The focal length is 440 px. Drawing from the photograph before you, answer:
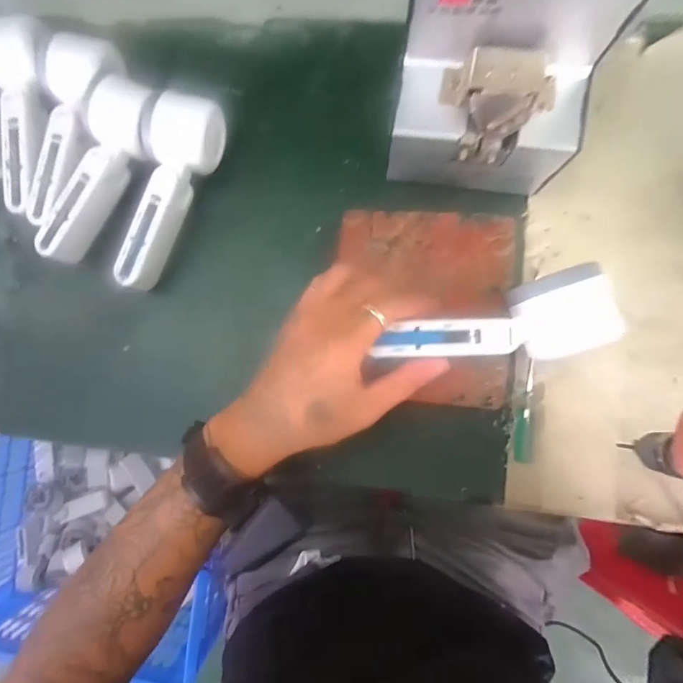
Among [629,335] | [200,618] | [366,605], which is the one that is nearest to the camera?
[629,335]

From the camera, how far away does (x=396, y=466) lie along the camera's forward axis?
39.5 centimetres

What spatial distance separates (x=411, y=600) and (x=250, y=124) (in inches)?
19.25

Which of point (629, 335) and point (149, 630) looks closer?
point (149, 630)

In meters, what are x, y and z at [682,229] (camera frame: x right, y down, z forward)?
(0.270, -0.089, 0.378)

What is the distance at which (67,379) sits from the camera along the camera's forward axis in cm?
37.5

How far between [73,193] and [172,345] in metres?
0.15

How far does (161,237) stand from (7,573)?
2.596 ft

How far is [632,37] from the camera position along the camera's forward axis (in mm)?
383

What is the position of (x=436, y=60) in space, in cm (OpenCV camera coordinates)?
(6.3, -19.1, 30.7)

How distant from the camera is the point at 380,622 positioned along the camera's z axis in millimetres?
433

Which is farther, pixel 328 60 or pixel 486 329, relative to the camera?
pixel 328 60

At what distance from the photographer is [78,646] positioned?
10.07 inches

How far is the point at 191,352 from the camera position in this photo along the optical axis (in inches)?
16.55

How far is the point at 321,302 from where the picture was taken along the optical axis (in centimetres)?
29.2

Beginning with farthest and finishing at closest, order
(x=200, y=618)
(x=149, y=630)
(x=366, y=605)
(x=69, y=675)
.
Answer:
(x=200, y=618), (x=366, y=605), (x=149, y=630), (x=69, y=675)

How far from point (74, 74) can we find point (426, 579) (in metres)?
0.58

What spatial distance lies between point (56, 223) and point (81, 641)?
315 mm

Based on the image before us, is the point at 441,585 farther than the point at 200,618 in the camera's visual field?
No

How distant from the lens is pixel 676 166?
0.39m

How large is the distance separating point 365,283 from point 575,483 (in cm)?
22.9

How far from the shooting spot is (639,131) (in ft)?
1.27

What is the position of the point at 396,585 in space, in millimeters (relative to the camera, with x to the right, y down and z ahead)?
(54, 252, 455)
